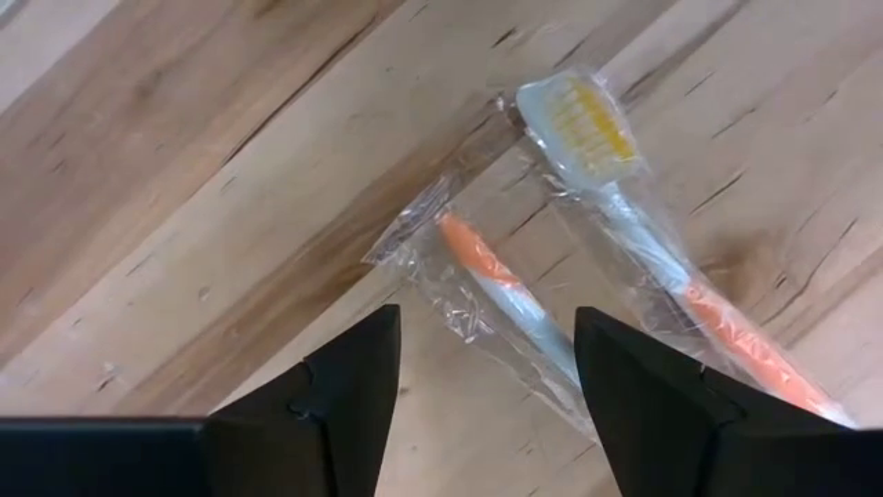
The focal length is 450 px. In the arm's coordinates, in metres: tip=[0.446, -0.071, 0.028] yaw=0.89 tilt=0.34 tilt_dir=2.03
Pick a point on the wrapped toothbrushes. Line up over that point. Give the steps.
Wrapped toothbrushes: at (504, 298)
Where the gripper would land: (471, 317)
Error right in the picture ≈ 0.008 m
Error up in the picture ≈ 0.006 m
Picture right, in the arm's axes = (cos(yaw), sin(yaw)) = (cos(0.89), sin(0.89)) = (0.629, 0.777)
Picture up, in the arm's axes = (-sin(yaw), cos(yaw)) = (-0.777, 0.629)
Move = error right × picture right + error up × picture up = 0.008 × (0.629, 0.777) + 0.006 × (-0.777, 0.629) = (0.000, 0.010) m
New position = tip + move = (0.446, -0.071) + (0.000, 0.010) = (0.446, -0.061) m
Distance to move = √(0.000² + 0.010²) = 0.010 m
Lined up before moving (within 0.02 m)? 0.010 < 0.02, so yes
